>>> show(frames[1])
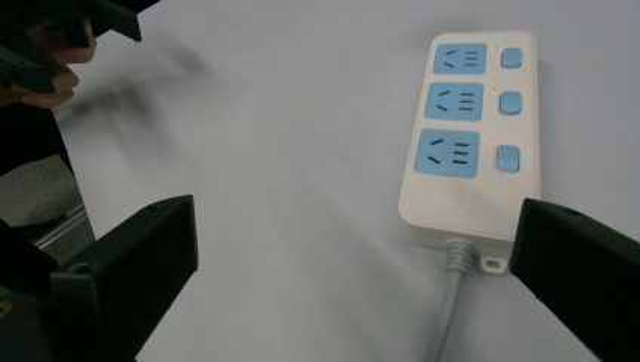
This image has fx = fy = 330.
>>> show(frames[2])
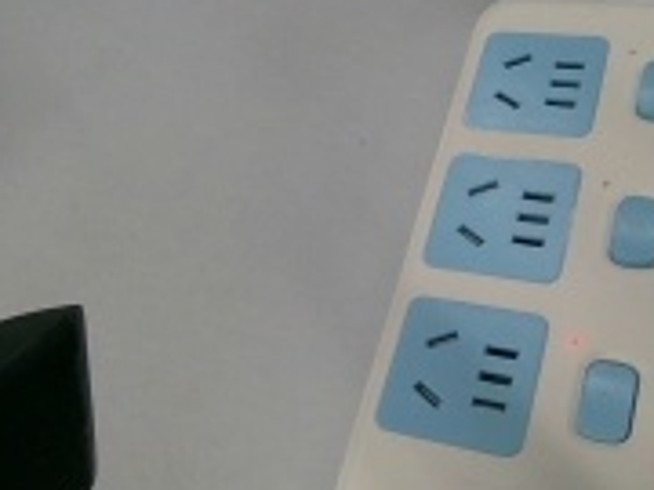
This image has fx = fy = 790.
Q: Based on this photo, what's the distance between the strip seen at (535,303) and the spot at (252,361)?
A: Approximately 3.5 inches
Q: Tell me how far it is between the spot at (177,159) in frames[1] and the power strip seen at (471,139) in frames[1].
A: Approximately 9.5 inches
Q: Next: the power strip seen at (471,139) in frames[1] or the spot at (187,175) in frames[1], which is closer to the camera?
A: The power strip seen at (471,139) in frames[1]
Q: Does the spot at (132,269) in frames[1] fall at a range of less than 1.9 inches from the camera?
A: No
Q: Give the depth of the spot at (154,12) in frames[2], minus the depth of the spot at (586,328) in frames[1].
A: 9.8 inches
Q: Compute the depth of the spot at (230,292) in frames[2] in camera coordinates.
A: Approximately 9.6 inches
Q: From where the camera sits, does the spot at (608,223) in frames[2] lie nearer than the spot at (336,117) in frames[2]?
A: Yes
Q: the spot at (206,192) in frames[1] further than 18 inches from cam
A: No
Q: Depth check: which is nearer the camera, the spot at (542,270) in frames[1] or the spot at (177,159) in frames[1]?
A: The spot at (542,270) in frames[1]
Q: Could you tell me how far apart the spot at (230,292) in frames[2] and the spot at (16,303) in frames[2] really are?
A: Approximately 3.1 inches
